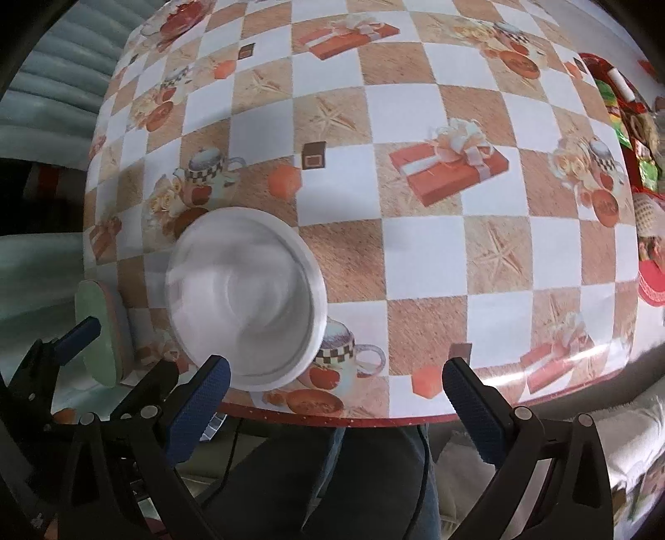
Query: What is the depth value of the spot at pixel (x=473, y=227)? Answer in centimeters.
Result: 17.5 centimeters
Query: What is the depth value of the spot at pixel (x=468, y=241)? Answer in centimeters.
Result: 17.7 centimeters
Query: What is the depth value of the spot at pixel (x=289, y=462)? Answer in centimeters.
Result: 28.0 centimeters
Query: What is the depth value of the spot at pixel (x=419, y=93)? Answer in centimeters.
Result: 16.7 centimeters
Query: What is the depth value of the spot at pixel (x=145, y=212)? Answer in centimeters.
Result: 22.6 centimeters
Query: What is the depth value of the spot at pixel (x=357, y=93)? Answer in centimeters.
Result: 17.6 centimeters
